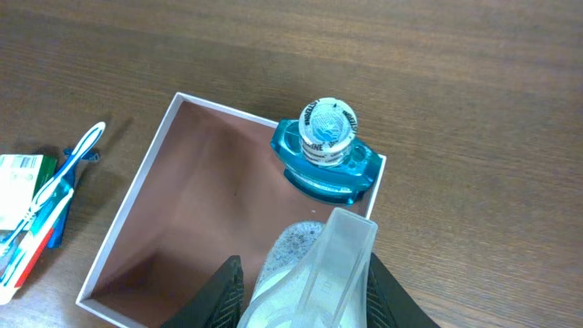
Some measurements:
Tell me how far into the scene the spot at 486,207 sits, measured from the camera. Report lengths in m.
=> 0.307 m
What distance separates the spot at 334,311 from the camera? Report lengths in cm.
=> 8.5 cm
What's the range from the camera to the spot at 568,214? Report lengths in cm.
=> 29.8 cm
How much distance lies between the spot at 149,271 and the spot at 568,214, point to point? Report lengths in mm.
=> 440 mm
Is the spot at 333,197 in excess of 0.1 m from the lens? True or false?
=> True
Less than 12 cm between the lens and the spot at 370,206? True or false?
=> False
